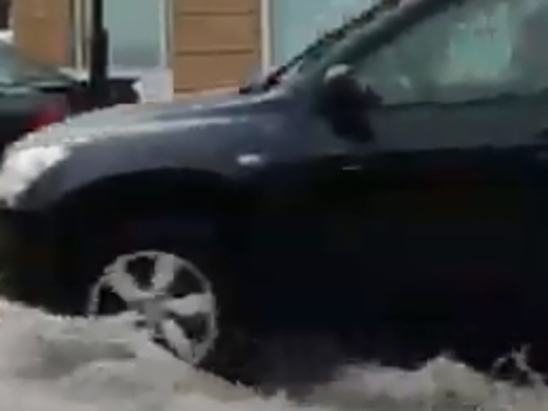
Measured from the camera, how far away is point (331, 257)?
8145 mm

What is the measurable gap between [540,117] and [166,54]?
56.1 ft

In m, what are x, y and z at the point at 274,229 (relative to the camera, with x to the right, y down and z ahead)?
(0.00, 0.09, 8.19)

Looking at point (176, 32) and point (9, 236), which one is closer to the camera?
point (9, 236)

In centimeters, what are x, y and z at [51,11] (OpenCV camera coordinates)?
(-255, -222, 2647)

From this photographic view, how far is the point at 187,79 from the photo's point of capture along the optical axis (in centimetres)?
2146

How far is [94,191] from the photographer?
8443mm

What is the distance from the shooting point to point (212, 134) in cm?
827

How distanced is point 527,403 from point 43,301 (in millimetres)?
1898

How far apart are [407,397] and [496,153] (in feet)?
3.01

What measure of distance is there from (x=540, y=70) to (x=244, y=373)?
158 cm

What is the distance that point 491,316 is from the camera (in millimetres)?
8092

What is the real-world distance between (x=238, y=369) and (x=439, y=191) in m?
1.08

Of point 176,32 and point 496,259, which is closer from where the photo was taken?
point 496,259

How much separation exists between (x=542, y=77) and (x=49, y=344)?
2.15 meters

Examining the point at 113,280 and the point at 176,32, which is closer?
the point at 113,280

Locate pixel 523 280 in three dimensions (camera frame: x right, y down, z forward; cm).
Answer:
(87, 26, 801)

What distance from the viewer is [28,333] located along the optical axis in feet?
29.4

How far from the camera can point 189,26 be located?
2143 cm

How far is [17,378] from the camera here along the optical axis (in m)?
8.65

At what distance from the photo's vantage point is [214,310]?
836cm
